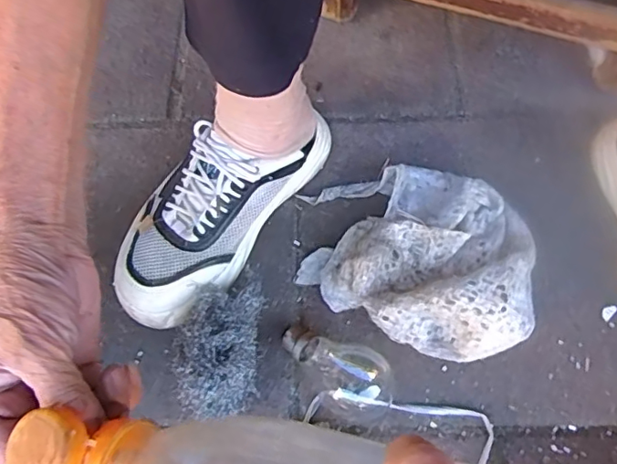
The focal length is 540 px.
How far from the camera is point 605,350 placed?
45.5 centimetres

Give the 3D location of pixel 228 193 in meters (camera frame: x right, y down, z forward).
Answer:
(-0.064, -0.031, 0.436)

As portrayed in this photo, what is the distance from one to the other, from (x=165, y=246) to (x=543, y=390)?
331 millimetres

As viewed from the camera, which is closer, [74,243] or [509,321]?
[74,243]

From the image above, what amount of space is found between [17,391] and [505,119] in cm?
48.3

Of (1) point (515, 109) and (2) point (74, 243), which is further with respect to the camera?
(1) point (515, 109)

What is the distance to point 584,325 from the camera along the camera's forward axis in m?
0.464

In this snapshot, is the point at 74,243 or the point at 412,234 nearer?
the point at 74,243

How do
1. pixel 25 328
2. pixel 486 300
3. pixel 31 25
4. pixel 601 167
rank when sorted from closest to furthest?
pixel 25 328
pixel 31 25
pixel 486 300
pixel 601 167

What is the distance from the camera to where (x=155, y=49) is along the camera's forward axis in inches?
24.01

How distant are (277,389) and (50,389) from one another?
23.5 cm

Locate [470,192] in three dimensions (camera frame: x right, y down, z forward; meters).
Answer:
(0.140, -0.034, 0.470)

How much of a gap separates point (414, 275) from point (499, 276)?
6.8 cm

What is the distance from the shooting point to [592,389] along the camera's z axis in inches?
17.45

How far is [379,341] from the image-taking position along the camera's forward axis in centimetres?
46.5

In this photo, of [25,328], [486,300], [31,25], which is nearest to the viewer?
[25,328]

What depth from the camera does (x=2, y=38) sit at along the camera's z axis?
11.03 inches

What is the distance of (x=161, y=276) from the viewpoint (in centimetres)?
43.7

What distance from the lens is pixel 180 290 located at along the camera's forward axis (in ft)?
1.453

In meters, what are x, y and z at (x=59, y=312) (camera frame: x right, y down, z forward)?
(-0.117, 0.038, 0.257)

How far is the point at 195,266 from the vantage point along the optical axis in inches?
17.41

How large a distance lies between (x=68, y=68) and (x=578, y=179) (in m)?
0.446

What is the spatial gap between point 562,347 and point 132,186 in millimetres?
419
